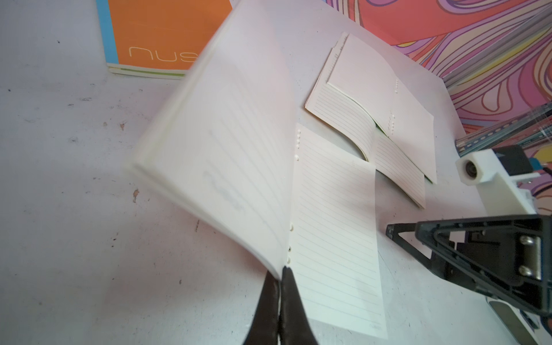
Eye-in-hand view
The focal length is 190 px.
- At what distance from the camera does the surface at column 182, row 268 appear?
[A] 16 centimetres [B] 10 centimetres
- A
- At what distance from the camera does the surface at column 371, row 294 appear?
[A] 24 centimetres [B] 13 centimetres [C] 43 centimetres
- A
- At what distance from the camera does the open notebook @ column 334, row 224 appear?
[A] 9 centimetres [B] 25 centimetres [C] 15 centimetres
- B
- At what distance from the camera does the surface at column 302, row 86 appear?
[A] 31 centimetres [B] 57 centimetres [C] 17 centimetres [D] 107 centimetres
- A
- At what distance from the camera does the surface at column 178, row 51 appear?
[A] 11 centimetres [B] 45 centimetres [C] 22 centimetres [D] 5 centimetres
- C
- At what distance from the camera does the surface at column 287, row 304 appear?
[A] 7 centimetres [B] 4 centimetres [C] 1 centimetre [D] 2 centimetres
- A
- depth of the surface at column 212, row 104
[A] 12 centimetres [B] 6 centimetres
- B
